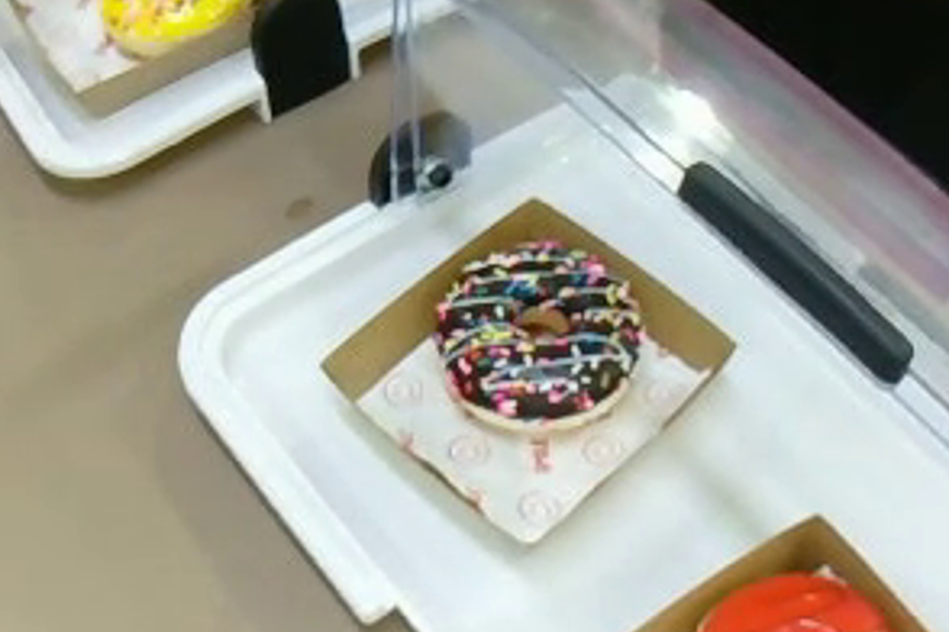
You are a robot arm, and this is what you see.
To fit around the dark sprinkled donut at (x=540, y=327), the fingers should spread 0.091 metres.
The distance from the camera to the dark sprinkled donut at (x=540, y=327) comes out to 0.520 metres.
